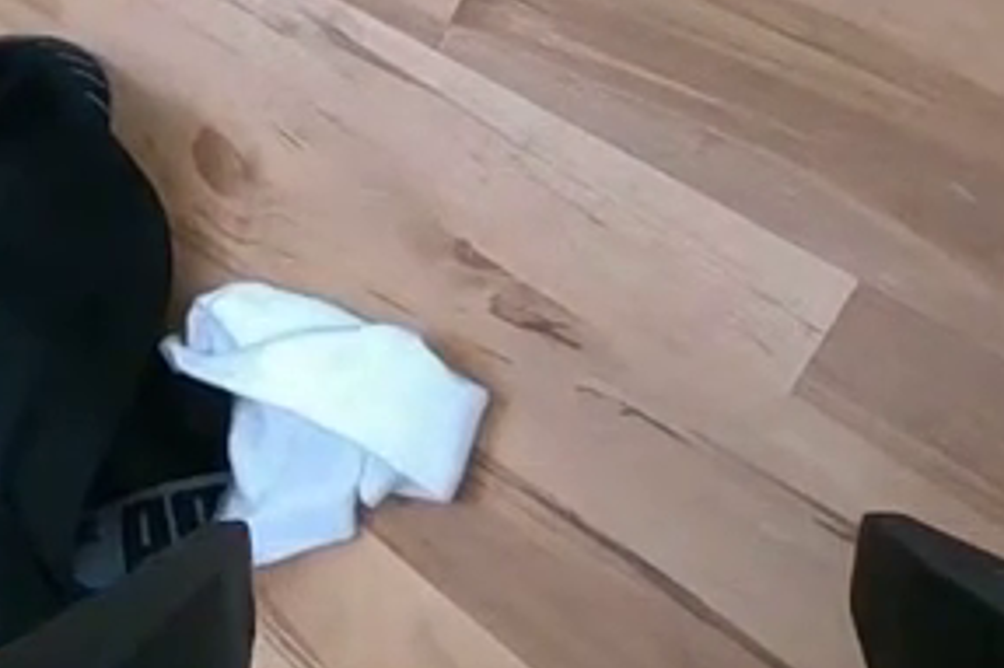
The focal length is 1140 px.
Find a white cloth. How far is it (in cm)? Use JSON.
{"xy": [355, 410], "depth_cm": 32.2}
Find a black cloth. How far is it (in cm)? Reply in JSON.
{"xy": [5, 278], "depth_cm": 36.8}
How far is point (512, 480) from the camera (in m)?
0.321
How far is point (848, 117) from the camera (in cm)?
28.1
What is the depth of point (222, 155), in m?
0.385
